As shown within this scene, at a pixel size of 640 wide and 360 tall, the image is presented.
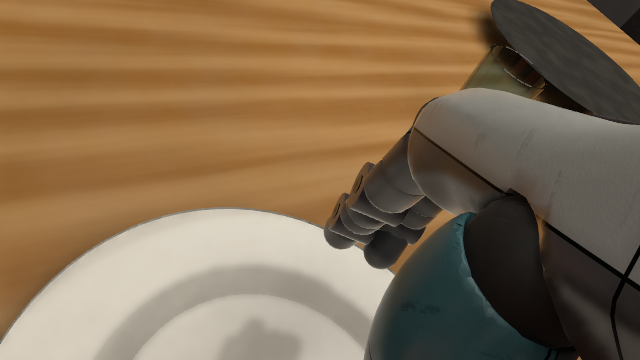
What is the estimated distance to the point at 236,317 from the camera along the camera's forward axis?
0.278 metres

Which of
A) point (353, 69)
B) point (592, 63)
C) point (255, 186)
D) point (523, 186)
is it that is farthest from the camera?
point (592, 63)

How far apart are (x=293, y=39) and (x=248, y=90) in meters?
0.116

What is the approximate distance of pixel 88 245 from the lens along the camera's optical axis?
273 mm

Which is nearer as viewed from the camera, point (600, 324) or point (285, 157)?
point (600, 324)

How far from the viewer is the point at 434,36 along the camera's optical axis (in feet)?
2.238

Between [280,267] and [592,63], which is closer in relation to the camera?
[280,267]

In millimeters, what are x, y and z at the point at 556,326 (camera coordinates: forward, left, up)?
(88, -42, -26)

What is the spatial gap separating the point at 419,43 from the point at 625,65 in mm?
632

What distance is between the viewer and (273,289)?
297 millimetres

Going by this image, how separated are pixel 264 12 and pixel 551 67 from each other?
43.7cm

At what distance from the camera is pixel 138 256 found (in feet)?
0.859

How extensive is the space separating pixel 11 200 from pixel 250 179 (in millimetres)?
147

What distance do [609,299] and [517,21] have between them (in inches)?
32.06

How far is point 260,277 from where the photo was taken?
294mm

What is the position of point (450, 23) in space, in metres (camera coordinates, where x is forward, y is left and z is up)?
(0.742, -0.194, 0.233)

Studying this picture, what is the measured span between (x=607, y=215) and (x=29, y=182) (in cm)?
29.3

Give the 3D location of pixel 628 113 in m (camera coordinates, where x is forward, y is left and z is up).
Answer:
(0.734, -0.454, 0.098)

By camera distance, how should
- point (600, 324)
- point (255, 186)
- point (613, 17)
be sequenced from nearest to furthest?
point (600, 324) < point (255, 186) < point (613, 17)

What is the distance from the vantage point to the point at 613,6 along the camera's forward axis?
3.969m

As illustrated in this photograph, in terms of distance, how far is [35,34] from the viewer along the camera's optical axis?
14.13 inches

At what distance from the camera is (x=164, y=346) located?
0.251 meters
